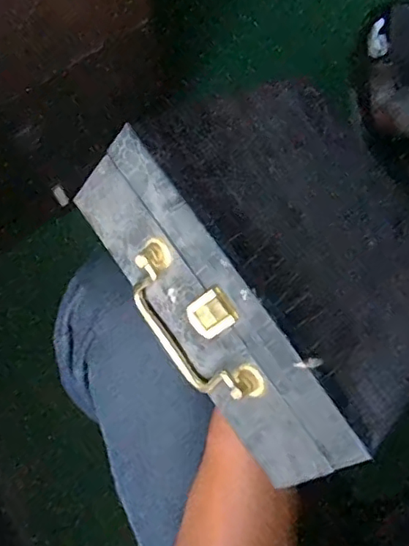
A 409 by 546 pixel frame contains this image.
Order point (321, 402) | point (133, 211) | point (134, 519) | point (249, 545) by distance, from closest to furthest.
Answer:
1. point (321, 402)
2. point (133, 211)
3. point (249, 545)
4. point (134, 519)

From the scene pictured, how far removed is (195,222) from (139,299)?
2.60 inches

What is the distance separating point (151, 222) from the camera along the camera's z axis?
299 mm

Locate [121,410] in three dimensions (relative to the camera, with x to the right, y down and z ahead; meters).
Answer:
(-0.065, 0.105, 0.446)

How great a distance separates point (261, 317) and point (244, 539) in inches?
6.96

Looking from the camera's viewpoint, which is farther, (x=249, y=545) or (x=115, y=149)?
(x=249, y=545)

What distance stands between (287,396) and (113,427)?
20.2 cm

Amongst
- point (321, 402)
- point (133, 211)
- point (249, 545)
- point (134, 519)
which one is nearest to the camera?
point (321, 402)

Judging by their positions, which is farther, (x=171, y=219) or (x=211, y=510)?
(x=211, y=510)

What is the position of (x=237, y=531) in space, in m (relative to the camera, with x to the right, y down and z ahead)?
(0.021, 0.164, 0.379)

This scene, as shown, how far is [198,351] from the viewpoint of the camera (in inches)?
12.43

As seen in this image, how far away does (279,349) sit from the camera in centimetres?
28.0

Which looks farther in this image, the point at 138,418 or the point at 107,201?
the point at 138,418

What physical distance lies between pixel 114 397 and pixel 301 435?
0.193 m

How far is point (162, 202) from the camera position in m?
0.288

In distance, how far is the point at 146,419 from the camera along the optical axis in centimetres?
44.7

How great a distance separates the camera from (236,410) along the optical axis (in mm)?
314

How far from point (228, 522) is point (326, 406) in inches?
5.87

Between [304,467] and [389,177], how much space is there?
64.8 centimetres

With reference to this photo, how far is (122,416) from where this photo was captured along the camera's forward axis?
1.462ft

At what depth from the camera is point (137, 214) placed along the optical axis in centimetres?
30.4

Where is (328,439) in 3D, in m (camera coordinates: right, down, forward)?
(0.060, 0.079, 0.281)

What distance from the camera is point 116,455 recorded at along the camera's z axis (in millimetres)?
444
